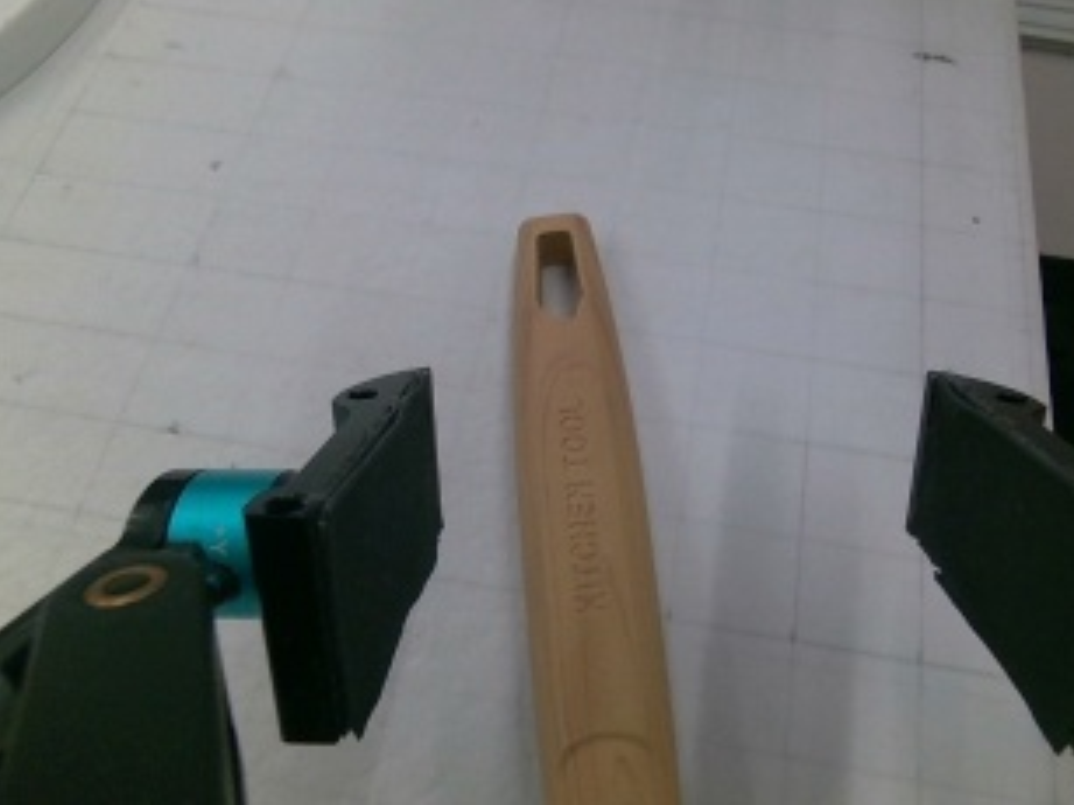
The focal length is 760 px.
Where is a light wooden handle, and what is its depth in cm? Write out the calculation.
Pixel: (596, 544)
Endpoints: (521, 519), (646, 506)
Size in pixels = sqrt((646 - 521)^2 + (519 - 506)^2) = 126 px
Actual size ≈ 2.3 cm
Distance from the camera = focal length * actual size / size in pixels = 760 * 2.3 / 126 = 13.9 cm
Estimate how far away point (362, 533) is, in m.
0.076
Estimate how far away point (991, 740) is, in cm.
13.5
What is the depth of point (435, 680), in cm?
13.9
